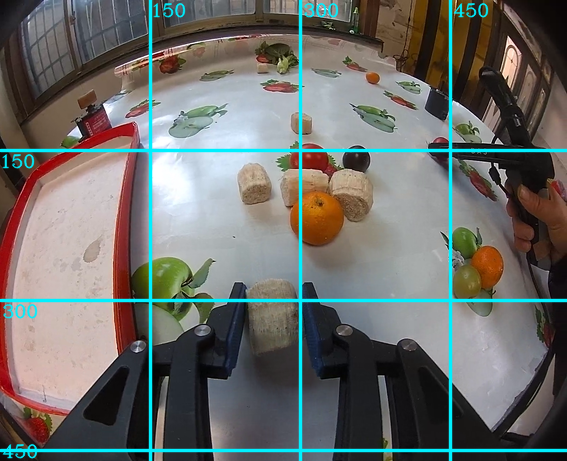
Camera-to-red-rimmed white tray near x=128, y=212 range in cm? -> 15.0
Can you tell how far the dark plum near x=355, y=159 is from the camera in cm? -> 18.1
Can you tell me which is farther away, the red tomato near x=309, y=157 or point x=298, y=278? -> red tomato near x=309, y=157
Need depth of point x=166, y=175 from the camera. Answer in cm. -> 19.4
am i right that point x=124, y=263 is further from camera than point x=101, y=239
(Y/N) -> N
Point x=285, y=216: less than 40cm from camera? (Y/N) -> Y
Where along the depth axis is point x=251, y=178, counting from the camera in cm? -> 15.7
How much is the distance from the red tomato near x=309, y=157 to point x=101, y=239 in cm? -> 19.3
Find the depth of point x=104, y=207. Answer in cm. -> 16.7
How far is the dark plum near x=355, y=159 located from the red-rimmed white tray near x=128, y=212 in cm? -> 20.3
